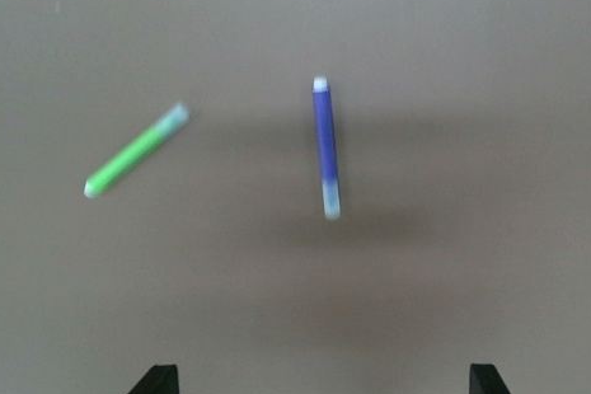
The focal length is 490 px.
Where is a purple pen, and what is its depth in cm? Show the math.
Position in the image: (324, 145)
Edge pixels: (320, 76), (333, 219)
Size in pixels = sqrt((333 - 320)^2 + (219 - 76)^2) = 144 px
Real size: about 14.3 cm
Depth = focal length * real size / size in pixels = 490 * 14.3 / 144 = 48.7 cm
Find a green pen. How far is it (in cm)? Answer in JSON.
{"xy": [134, 153], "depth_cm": 47.9}
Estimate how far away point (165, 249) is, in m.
0.52
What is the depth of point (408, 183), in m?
0.49
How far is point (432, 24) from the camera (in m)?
0.44
